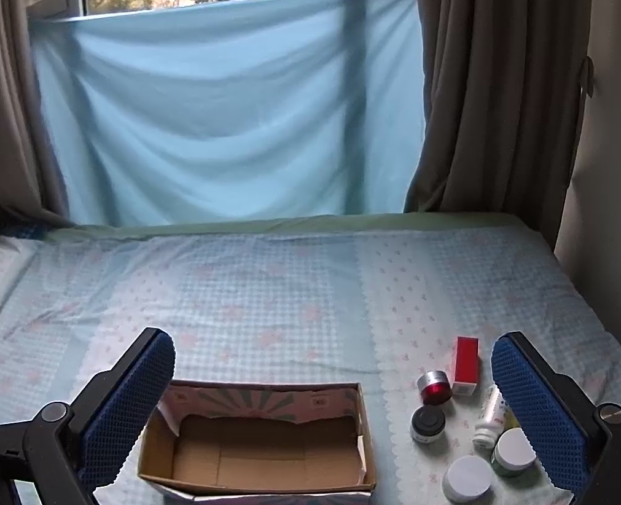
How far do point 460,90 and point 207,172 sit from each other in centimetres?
81.8

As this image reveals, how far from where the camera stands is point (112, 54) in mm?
955

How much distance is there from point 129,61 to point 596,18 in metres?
1.379

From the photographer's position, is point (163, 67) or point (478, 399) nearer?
point (478, 399)

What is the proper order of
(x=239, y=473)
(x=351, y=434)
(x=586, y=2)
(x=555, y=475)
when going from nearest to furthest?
(x=555, y=475) → (x=239, y=473) → (x=351, y=434) → (x=586, y=2)

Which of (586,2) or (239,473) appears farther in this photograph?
(586,2)

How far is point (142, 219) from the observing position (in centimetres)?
130.7

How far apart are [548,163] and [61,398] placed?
1.356 metres

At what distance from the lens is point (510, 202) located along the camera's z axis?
105.3 cm

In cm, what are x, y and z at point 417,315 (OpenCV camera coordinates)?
(21.8, 13.1, 74.8)

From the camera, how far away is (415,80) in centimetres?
102.1

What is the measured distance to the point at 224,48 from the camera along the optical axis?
3.183 ft

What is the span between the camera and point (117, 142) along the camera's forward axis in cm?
113.1

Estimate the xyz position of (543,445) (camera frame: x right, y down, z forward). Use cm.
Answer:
(5.9, 5.2, 7.5)

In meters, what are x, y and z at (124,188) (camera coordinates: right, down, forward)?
(-0.671, -0.220, 1.235)

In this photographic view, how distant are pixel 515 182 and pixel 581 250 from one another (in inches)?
11.68

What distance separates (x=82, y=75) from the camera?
0.983 metres

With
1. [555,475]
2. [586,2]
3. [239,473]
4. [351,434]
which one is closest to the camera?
[555,475]

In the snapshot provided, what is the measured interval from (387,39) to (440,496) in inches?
43.34

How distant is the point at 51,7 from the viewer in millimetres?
836

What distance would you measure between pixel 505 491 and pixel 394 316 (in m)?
0.414

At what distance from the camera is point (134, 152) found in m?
1.152

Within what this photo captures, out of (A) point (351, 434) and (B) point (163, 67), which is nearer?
(A) point (351, 434)
